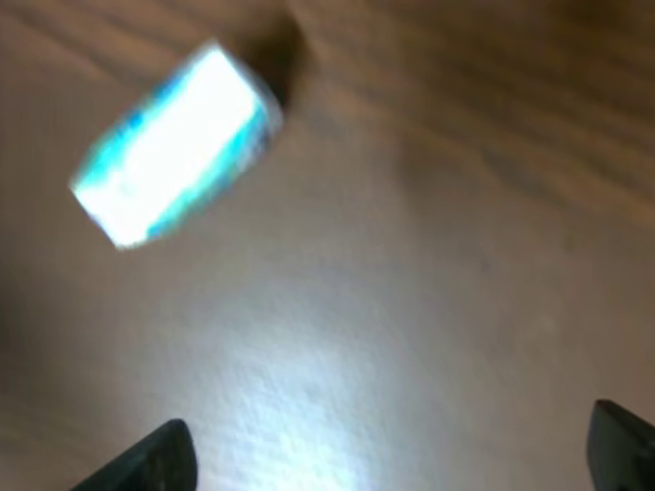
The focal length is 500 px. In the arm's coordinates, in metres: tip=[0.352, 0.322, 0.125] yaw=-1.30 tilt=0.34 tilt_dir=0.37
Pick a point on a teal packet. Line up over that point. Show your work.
Teal packet: at (166, 160)
Spot straight below the gripper: (391, 324)
Gap right in the picture ≈ -0.076 m
Gap up in the picture ≈ 0.067 m
Picture right, in the arm's axes = (cos(yaw), sin(yaw)) = (cos(-1.30), sin(-1.30)) = (0.267, -0.964)
Picture up, in the arm's axes = (-sin(yaw), cos(yaw)) = (0.964, 0.267)
Move = gap right × picture right + gap up × picture up = -0.076 × (0.267, -0.964) + 0.067 × (0.964, 0.267) = (0.044, 0.091) m
New position = tip + move = (0.352, 0.322) + (0.044, 0.091) = (0.396, 0.413) m
Length of the move = √(0.044² + 0.091²) = 0.101 m
Lined up before moving (within 0.02 m)? 0.101 ≥ 0.02, so no
